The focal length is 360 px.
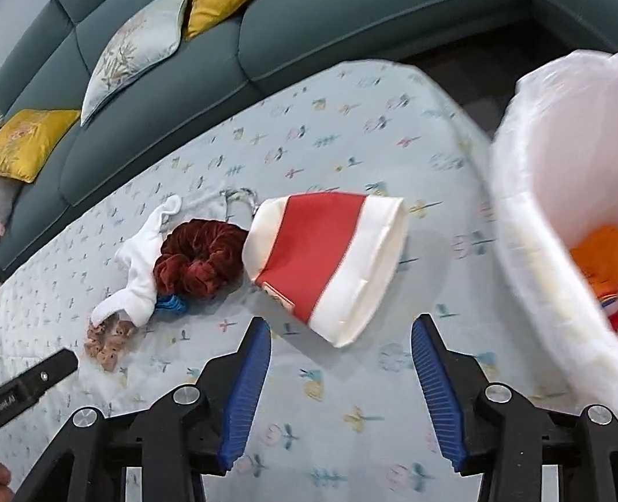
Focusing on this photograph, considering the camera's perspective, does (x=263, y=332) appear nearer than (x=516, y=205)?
Yes

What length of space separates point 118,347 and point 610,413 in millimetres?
346

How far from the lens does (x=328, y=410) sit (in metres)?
0.188

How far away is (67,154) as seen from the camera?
3.123 ft

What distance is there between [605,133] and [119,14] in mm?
1483

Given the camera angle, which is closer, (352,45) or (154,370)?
(154,370)

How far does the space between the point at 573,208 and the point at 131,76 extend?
1028mm

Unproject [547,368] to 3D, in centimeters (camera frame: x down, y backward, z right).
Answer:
(6.0, -14.1, 11.5)

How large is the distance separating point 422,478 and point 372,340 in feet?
0.273

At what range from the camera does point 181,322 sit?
0.275 meters

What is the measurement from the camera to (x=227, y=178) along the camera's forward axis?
335mm

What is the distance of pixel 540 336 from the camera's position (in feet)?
0.444

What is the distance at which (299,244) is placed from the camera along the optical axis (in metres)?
0.211

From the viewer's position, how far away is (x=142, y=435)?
69 mm

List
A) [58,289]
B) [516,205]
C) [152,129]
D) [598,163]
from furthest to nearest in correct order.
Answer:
[152,129] > [58,289] > [598,163] > [516,205]

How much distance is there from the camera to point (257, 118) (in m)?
0.366

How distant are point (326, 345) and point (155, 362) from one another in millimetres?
156

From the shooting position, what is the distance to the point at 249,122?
370mm

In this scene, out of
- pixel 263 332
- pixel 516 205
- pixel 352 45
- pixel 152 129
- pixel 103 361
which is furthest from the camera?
pixel 152 129

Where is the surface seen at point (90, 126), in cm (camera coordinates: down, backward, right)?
(-37.0, -90.1, -67.7)

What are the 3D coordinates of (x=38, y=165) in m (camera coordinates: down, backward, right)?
(-0.298, -1.014, -1.005)

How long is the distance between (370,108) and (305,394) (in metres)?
0.233

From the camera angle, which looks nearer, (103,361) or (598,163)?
(598,163)
